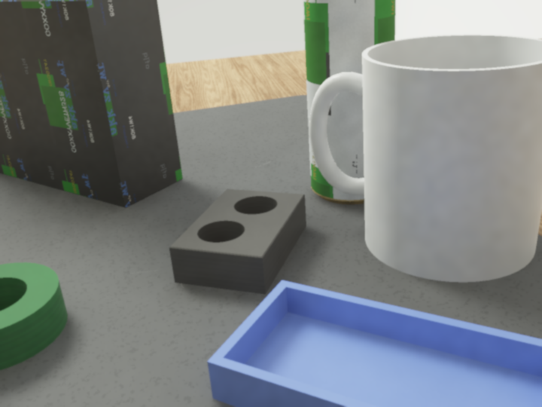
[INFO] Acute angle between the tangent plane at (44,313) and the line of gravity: 0 deg
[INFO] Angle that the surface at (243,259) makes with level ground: 89 deg
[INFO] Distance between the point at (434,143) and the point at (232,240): 106 millimeters
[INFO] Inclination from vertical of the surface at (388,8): 0 deg
